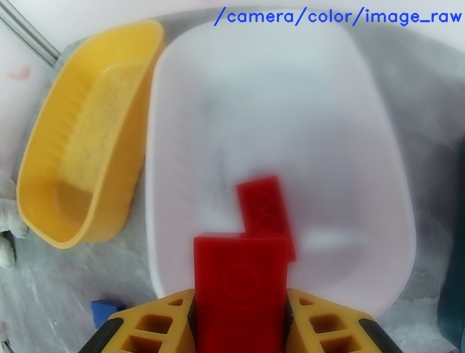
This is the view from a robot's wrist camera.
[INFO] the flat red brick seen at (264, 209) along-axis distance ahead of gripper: 9 cm.
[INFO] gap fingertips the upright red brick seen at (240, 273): 3 cm.
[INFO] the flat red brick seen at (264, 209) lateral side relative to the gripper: Right.
